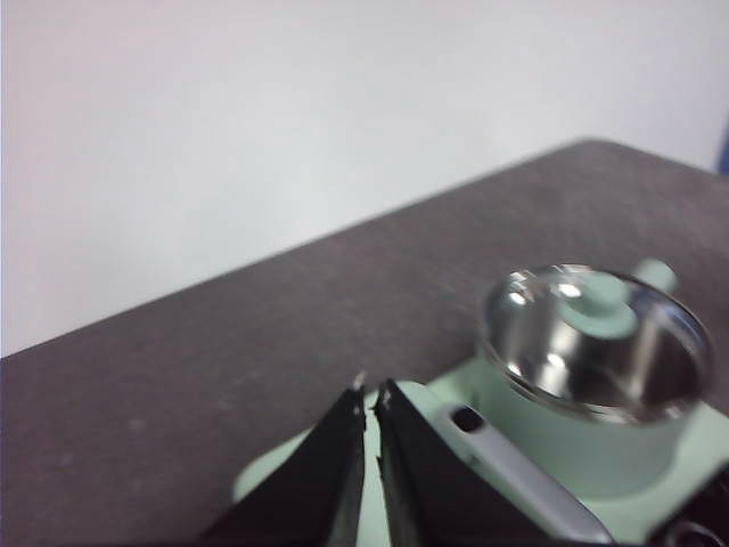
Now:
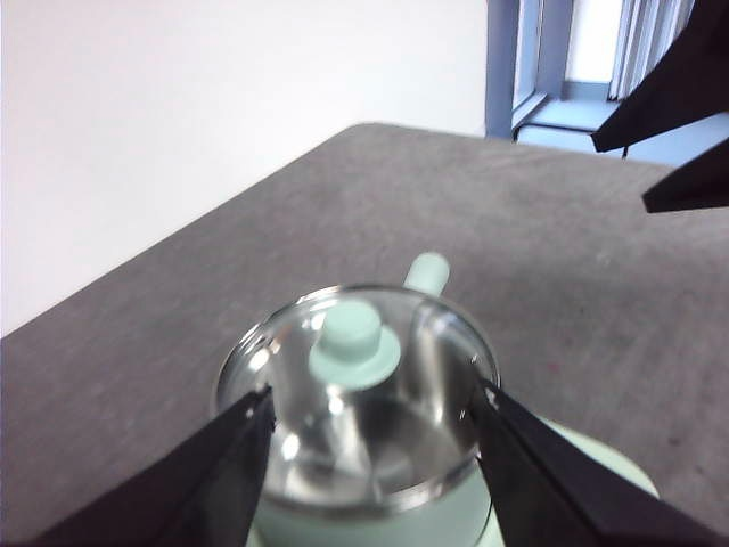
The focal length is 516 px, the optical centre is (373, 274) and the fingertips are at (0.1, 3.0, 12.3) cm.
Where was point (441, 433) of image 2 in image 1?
[635, 403]
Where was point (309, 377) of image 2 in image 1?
[543, 330]
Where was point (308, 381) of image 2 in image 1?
[539, 330]
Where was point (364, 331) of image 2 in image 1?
[613, 297]
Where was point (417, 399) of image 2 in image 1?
[620, 374]
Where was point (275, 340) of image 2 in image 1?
[525, 292]
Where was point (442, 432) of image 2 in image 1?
[637, 403]
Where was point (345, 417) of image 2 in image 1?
[557, 369]
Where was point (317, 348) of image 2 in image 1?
[565, 301]
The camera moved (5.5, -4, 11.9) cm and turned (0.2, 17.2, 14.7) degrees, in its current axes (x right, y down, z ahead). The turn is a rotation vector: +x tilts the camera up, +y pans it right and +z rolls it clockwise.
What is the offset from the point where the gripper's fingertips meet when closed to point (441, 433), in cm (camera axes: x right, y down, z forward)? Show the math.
Same point in image 1: (635, 403)
Lens distortion: small
Without the rotation = (635, 403) rotated by (-0.2, -17.2, -14.7) degrees = (484, 347)
Parallax in y = 347 - 433 = -86 px
Pixels from centre = 347 - 274 = 73 px
Depth = (focal length * move down - pixels from centre * move ahead) / parallax = (516 * (-4) - 73 * 11.9) / (-86) = (-2064 - 868.7) / (-86) = -2932.7 / (-86) = 34.1 cm
Right of the camera = (x - centre x) * depth / focal length = (441 - 373) * 34.1 / 516 = 4.5 cm
Down from the camera = (y - centre y) * depth / focal length = (433 - 274) * 34.1 / 516 = 10.5 cm
Offset = (right, down, depth) - fingertips = (4.5, 10.5, 34.1) - (0.1, 3.0, 12.3) = (4.4, 7.5, 21.8) cm
Is that point where the fingertips would close? no
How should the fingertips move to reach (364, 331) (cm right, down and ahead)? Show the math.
Same point in image 1: (613, 297)
Lens distortion: small
Without the rotation = (613, 297) rotated by (-0.2, -17.2, -14.7) degrees = (443, 259)
Parallax in x = 443 - 364 = 79 px
Pixels from centre = 443 - 373 = 70 px
Depth = (focal length * move right - pixels from centre * move ahead) / parallax = (516 * 5.5 - 70 * 11.9) / 79 = (2838 - 833) / 79 = 2005 / 79 = 25.4 cm
Right of the camera = (x - centre x) * depth / focal length = (364 - 373) * 25.4 / 516 = -0.4 cm
Down from the camera = (y - centre y) * depth / focal length = (331 - 274) * 25.4 / 516 = 2.8 cm
Offset = (right, down, depth) - fingertips = (-0.4, 2.8, 25.4) - (0.1, 3.0, 12.3) = (-0.5, -0.2, 13.1) cm
Is that point where the fingertips would close? no
